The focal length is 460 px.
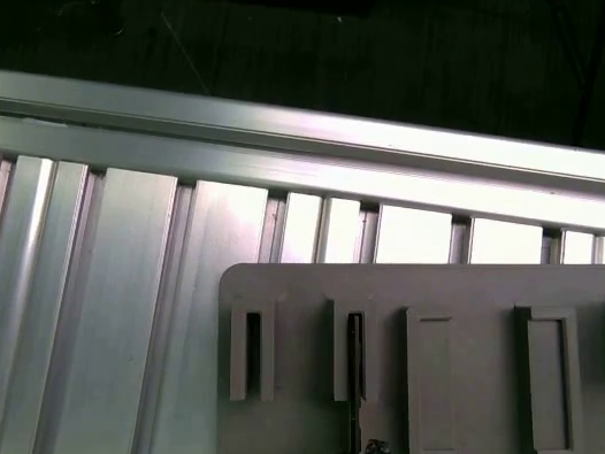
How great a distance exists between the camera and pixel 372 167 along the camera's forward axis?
19.9 centimetres

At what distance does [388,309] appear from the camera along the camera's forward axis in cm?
18.3

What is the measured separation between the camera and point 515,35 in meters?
1.10

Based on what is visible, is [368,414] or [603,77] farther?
[603,77]

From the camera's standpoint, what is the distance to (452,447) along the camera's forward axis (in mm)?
168

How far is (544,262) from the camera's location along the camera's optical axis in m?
0.19

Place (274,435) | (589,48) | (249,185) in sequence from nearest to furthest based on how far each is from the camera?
(274,435) → (249,185) → (589,48)

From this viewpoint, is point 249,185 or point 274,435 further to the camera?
point 249,185

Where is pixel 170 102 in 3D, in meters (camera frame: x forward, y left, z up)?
(0.199, 0.057, 0.053)

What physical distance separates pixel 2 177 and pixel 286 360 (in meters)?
0.14

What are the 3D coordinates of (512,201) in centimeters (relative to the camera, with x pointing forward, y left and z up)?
(19.7, -9.1, 1.1)

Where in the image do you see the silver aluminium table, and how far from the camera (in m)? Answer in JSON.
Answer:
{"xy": [85, 314], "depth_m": 0.185}

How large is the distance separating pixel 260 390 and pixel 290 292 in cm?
4.0

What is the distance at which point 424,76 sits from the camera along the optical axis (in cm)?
108.7

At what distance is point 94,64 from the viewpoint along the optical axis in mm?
1098

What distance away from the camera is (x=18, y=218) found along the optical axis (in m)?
0.19

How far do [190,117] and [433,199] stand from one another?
0.11 metres

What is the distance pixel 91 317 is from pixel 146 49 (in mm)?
1064
